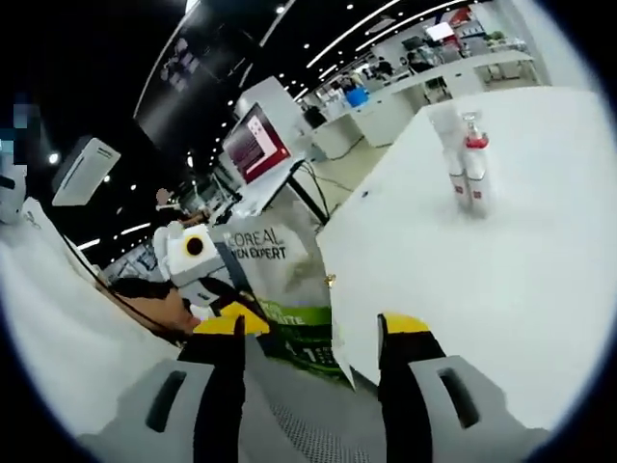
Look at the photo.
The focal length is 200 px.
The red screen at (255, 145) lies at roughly 67 cm from the camera.
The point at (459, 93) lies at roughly 132 cm from the camera.
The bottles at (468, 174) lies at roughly 23 cm from the camera.
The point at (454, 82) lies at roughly 126 cm from the camera.
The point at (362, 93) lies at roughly 254 cm from the camera.
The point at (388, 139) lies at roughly 267 cm from the camera.
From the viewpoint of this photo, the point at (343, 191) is 258 cm away.
